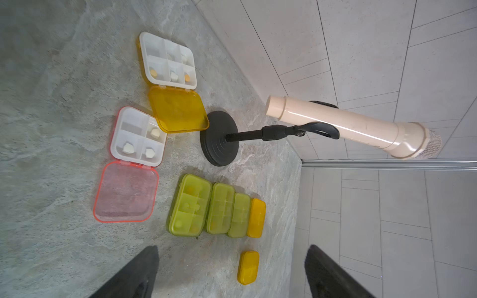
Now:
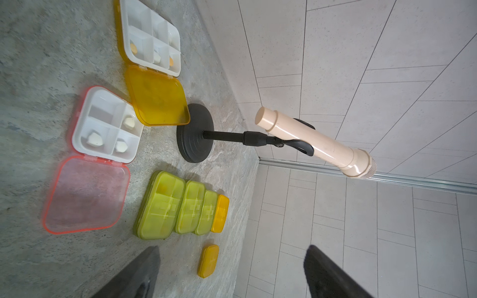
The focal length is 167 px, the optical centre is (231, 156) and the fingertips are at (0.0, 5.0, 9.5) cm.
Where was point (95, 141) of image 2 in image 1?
[128, 150]
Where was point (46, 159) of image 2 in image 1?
[95, 165]
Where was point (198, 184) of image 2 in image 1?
[226, 186]
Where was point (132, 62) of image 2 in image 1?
[153, 83]
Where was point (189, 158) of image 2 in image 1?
[214, 162]
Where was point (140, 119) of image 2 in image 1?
[161, 128]
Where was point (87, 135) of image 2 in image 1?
[123, 145]
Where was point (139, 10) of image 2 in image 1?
[156, 42]
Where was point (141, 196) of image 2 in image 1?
[171, 196]
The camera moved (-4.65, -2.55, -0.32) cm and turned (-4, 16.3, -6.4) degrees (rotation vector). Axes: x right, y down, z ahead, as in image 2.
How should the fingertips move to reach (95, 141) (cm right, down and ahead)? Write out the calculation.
Match in image 1: (128, 150)
Lens distortion: small
With the camera's turn undone = (128, 150) rotated by (4, -16.3, 6.4) degrees = (47, 117)
Parallax in x = 47 - 95 = -48 px
Pixels from centre = 47 - 231 = -184 px
Depth = (focal length × move right - pixels from centre × move ahead) / parallax = (167 × (-4.65) - (-184) × (-0.32)) / (-48) = (-776.55 - 58.88) / (-48) = -835.43 / (-48) = 17.4 cm
Right of the camera = (x - centre x) × depth / focal length = (95 - 231) × 17.4 / 167 = -14.2 cm
Down from the camera = (y - centre y) × depth / focal length = (141 - 156) × 17.4 / 167 = -1.6 cm
From the fingertips = (right, down, depth) - fingertips = (-14.2, -1.6, 17.4) - (0.0, 5.0, 9.5) = (-14.2, -6.6, 7.9) cm
Between the fingers? no
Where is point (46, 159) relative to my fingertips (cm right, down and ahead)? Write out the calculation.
Match in image 1: (95, 165)
Lens distortion: small
With the camera's turn undone = (95, 165) rotated by (4, -16.3, 6.4) degrees = (-12, 130)
Parallax in x = -12 - 46 = -58 px
Pixels from centre = -12 - 231 = -243 px
Depth = (focal length × move right - pixels from centre × move ahead) / parallax = (167 × (-4.65) - (-243) × (-0.32)) / (-58) = (-776.55 - 77.76) / (-58) = -854.31 / (-58) = 14.7 cm
Right of the camera = (x - centre x) × depth / focal length = (46 - 231) × 14.7 / 167 = -16.3 cm
Down from the camera = (y - centre y) × depth / focal length = (159 - 156) × 14.7 / 167 = 0.3 cm
From the fingertips = (right, down, depth) - fingertips = (-16.3, 0.3, 14.7) - (0.0, 5.0, 9.5) = (-16.3, -4.7, 5.2) cm
Between the fingers? no
